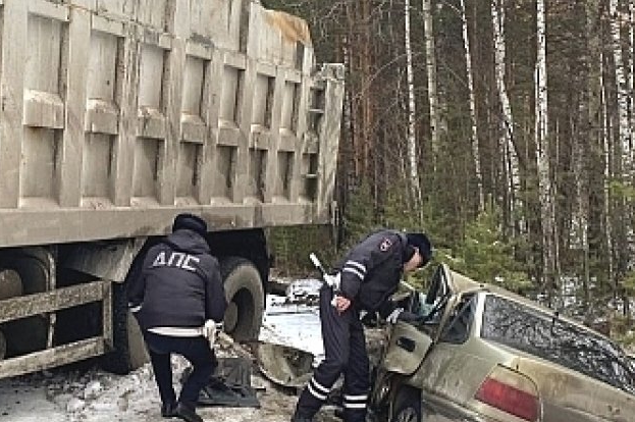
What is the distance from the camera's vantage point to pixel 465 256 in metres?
11.7

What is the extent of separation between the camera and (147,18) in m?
6.51

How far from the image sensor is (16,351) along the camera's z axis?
5.98m

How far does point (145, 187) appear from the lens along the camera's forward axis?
22.3 feet

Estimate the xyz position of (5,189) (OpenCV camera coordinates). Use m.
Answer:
(-1.75, -0.12, 5.35)

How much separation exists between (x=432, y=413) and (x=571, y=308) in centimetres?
799

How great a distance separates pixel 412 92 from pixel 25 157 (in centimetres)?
1226

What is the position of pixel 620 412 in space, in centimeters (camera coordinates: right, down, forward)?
(160, 107, 518)

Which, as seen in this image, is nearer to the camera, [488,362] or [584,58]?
[488,362]

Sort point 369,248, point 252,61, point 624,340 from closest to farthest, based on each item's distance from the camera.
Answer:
point 369,248
point 252,61
point 624,340

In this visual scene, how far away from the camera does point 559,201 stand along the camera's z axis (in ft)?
50.9

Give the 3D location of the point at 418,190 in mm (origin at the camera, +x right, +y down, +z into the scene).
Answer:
(1575, -323, 15265)

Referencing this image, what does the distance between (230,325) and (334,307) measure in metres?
2.58

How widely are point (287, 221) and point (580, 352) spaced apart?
3757 mm

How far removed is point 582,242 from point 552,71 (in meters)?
4.93

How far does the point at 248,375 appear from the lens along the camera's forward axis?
694 cm

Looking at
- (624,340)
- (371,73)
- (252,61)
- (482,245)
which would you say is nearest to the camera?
(252,61)

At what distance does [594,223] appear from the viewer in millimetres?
15293

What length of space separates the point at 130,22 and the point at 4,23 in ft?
4.13

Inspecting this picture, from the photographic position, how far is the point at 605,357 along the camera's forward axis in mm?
5884

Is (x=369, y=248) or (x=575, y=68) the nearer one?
(x=369, y=248)

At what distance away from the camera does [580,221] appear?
1445 cm

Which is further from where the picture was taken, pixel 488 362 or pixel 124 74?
pixel 124 74
